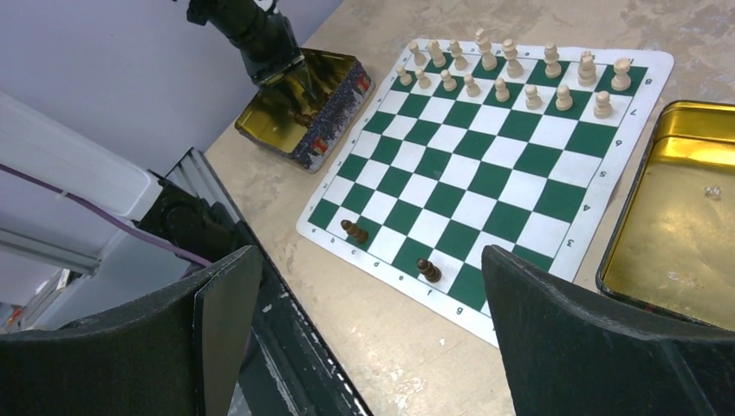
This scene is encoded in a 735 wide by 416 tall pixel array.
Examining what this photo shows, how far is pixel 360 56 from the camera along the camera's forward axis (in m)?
0.611

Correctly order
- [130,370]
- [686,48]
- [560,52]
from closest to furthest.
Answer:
[130,370] → [686,48] → [560,52]

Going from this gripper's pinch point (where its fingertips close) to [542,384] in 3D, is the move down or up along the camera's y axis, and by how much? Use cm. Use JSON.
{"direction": "down", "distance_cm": 2.8}

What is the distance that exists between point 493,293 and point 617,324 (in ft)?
0.211

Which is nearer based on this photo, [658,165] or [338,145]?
[658,165]

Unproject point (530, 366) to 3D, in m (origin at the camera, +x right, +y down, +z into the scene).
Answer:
(0.043, 0.042, 0.103)

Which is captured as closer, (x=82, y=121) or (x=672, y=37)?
(x=672, y=37)

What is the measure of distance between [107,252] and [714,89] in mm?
935

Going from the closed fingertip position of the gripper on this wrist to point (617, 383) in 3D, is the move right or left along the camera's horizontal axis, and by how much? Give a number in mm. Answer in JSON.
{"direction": "right", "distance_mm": 45}

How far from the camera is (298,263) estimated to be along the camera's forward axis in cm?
48.7

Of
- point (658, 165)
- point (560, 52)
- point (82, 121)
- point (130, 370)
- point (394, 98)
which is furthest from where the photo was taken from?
point (82, 121)

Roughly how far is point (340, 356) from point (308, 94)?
1.207ft

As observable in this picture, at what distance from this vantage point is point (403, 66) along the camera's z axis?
0.548 meters

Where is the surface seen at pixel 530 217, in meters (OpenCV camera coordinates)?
(0.152, 0.004, 0.366)

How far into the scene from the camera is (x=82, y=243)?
27.88 inches

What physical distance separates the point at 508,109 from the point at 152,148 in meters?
0.632

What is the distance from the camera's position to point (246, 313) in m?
0.130

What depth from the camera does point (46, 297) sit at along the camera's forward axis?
801 mm

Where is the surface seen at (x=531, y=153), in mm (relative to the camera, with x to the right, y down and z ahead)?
(165, -63, 394)

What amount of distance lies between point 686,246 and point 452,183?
0.214 m

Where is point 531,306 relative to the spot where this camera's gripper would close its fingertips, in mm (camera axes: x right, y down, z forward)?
(44, 10, -48)

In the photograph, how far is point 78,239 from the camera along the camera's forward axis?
69.9cm

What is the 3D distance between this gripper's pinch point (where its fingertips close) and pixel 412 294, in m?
0.255

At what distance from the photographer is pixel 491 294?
138 mm

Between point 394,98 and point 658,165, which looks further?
point 394,98

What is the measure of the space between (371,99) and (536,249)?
326 millimetres

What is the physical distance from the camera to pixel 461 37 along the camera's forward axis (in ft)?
1.705
